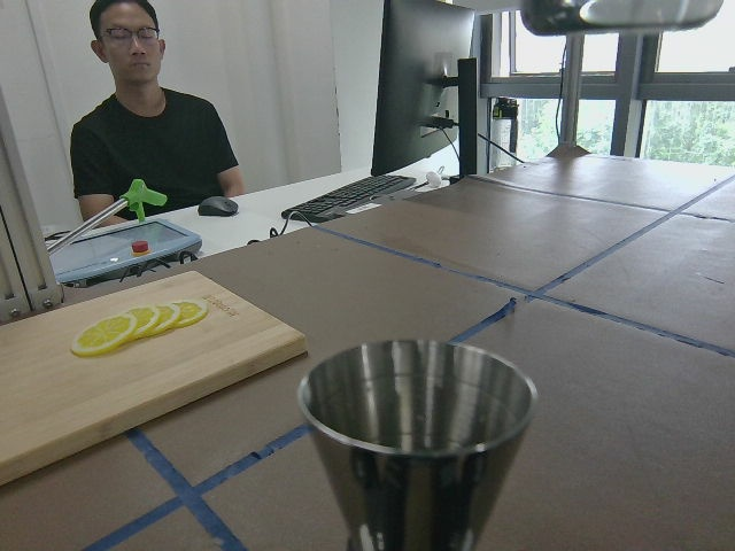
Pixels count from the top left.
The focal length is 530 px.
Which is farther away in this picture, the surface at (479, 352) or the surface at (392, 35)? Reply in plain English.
The surface at (392, 35) is further.
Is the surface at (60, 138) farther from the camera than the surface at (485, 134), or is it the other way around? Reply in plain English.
Looks like the surface at (60, 138).
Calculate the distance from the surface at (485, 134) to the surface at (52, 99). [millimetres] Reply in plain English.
My estimate is 1900 millimeters.
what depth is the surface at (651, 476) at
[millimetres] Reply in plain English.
Maybe 324 millimeters.
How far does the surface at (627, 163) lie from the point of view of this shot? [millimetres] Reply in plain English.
Somewhere near 1179 millimeters.
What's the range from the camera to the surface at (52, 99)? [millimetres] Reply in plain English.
It's roughly 2198 millimeters from the lens.
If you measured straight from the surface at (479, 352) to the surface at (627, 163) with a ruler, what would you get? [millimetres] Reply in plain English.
Approximately 1121 millimeters.
